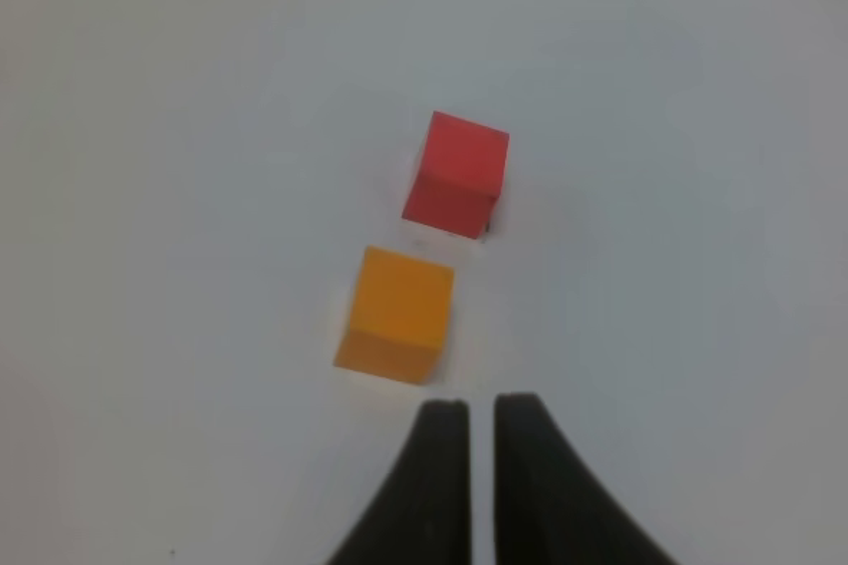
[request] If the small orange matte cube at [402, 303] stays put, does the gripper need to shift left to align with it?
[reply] Yes
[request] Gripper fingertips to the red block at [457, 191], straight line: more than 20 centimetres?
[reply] Yes
